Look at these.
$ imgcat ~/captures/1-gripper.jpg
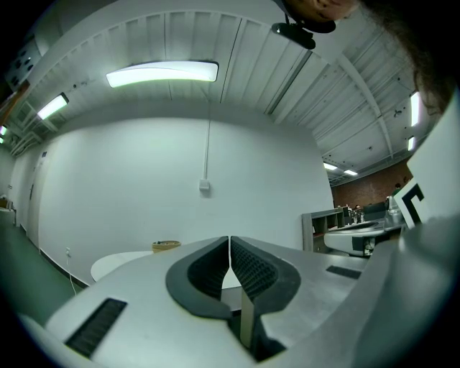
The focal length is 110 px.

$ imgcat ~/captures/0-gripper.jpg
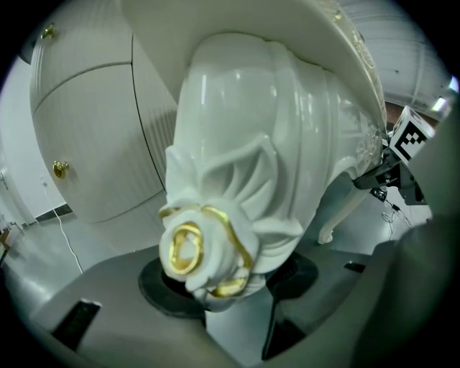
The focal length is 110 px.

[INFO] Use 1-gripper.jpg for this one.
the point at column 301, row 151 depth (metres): 1.5
